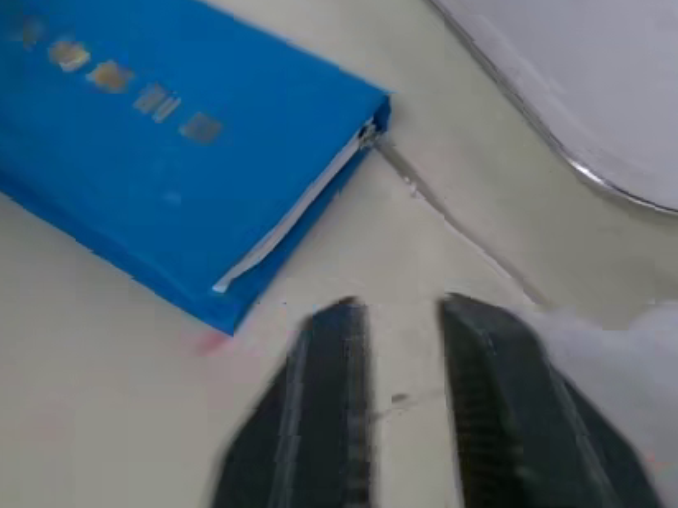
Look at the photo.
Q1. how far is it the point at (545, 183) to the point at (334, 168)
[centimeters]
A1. about 6.5 cm

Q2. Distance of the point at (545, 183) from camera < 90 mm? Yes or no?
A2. no

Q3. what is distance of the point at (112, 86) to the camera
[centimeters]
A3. about 19.2 cm

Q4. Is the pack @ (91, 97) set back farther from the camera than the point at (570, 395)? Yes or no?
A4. yes

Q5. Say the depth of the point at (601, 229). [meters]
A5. about 0.186 m

